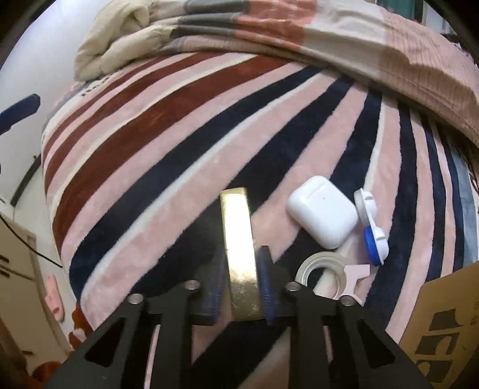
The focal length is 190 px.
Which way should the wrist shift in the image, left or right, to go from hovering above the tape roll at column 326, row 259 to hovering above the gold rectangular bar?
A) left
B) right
A
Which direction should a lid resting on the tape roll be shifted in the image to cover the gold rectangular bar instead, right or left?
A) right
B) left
B
